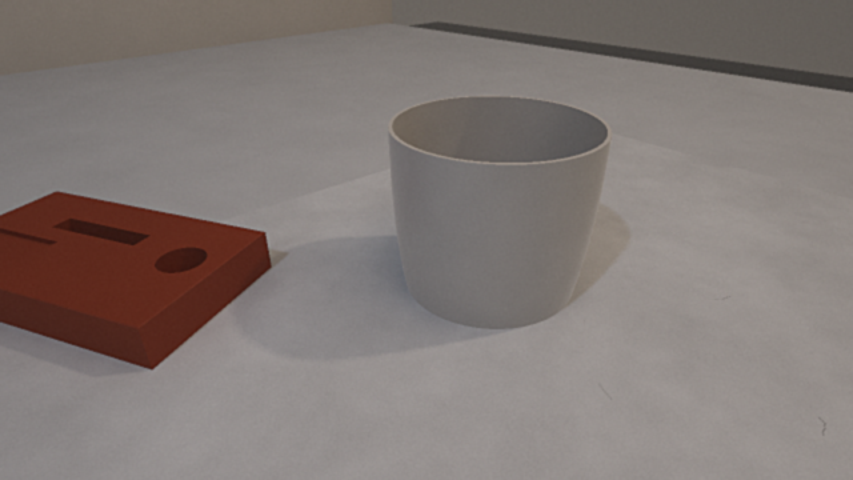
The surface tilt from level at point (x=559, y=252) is 86 deg.
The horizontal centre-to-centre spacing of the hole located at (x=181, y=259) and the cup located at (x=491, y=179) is 0.147 meters.
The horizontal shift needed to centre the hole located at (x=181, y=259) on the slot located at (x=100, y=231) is 0.060 meters.
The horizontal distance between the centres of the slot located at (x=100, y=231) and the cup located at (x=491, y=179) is 0.199 meters.
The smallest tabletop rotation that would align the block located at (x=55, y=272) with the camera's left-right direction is 21 deg.
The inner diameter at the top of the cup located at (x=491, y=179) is 0.093 meters.
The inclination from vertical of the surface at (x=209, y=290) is 0 deg.
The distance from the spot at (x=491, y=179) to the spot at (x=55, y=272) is 0.199 meters.
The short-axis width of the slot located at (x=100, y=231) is 0.011 meters.
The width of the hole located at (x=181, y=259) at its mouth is 0.023 meters.
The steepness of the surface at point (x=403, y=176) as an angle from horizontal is 89 deg.
